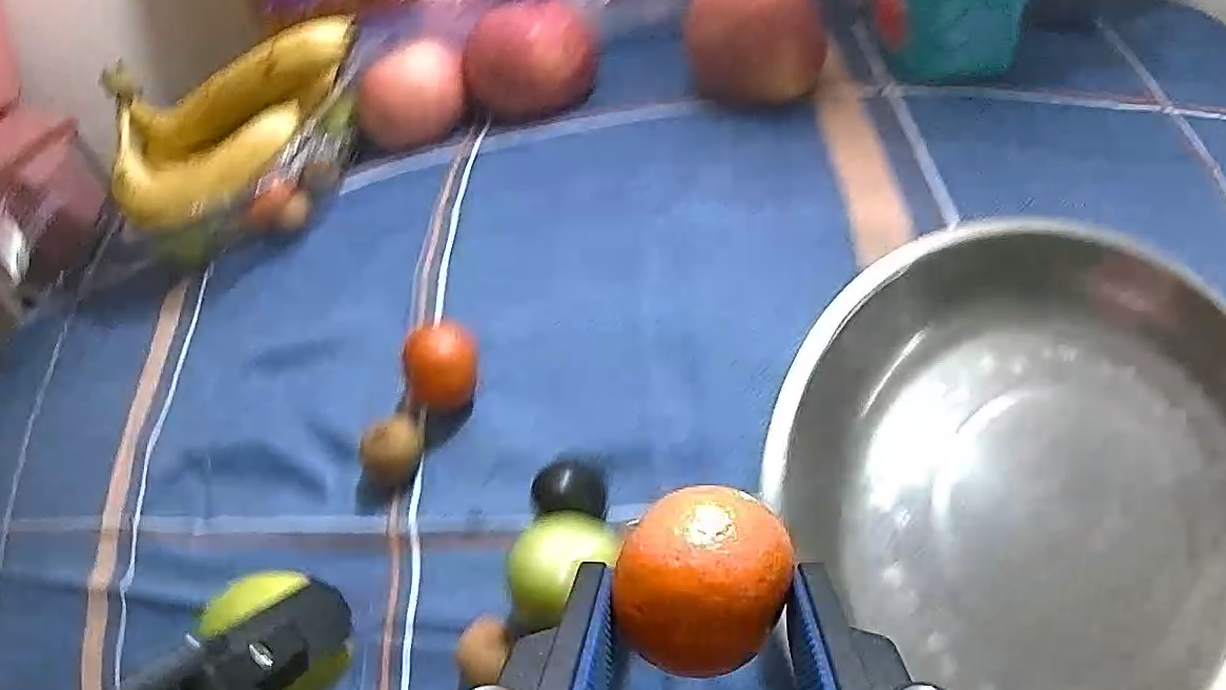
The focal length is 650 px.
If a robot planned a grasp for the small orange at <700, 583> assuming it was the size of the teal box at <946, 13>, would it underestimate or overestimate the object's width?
overestimate

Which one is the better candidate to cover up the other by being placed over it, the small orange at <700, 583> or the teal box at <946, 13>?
the teal box

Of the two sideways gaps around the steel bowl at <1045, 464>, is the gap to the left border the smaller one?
no

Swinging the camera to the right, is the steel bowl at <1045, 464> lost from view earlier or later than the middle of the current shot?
later

